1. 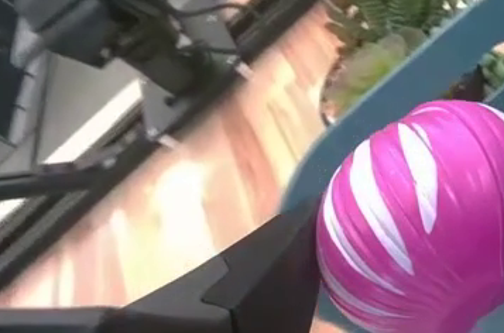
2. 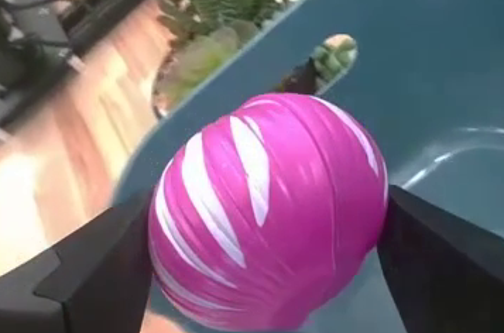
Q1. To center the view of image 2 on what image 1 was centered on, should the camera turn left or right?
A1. left

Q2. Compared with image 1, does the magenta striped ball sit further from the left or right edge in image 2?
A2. right

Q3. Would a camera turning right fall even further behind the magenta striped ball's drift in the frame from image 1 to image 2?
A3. yes

